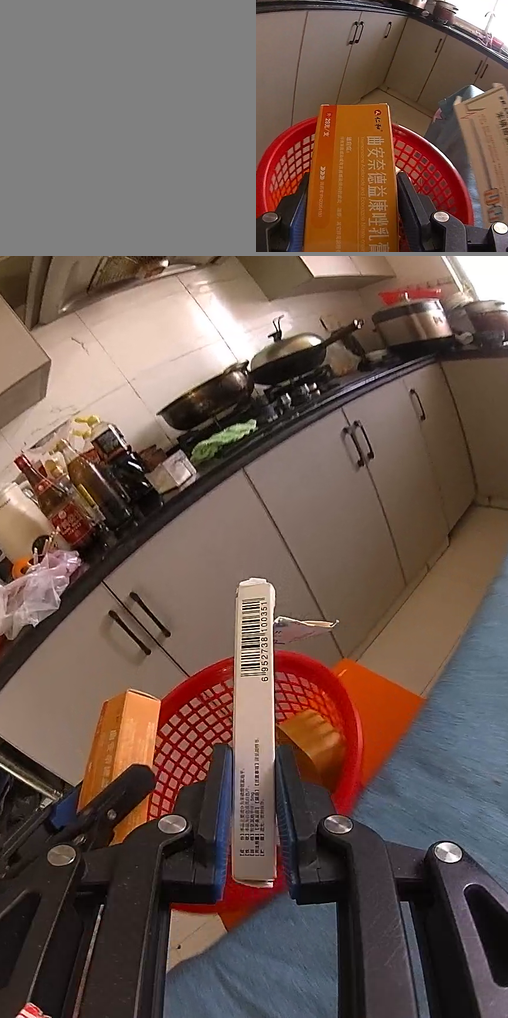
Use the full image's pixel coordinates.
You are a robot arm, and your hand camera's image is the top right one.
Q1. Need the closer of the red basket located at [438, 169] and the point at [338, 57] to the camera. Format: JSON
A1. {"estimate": "red basket located at [438, 169]"}

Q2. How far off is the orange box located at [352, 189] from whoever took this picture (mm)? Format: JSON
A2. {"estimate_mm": 98}

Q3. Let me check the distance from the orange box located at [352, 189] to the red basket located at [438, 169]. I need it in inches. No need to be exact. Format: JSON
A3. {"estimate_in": 6}

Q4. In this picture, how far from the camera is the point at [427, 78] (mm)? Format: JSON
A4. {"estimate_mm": 1716}

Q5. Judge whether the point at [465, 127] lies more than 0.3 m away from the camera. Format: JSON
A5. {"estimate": false}

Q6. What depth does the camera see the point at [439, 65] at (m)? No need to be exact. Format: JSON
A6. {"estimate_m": 1.62}

